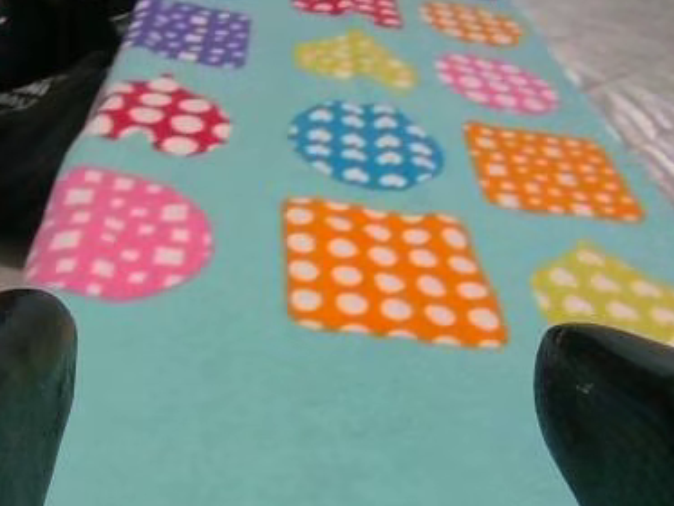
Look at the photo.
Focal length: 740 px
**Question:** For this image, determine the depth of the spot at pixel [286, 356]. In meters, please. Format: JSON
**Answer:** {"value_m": 0.402}

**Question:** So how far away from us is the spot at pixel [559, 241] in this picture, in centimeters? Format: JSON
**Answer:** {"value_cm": 56.7}

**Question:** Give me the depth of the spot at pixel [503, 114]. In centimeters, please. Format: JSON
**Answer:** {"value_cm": 73.4}

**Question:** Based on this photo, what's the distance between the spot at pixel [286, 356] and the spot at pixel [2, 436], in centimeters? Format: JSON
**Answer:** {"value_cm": 33.5}

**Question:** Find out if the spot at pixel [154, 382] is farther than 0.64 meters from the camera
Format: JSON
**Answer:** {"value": false}

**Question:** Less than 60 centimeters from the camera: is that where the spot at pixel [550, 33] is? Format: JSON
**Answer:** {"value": false}

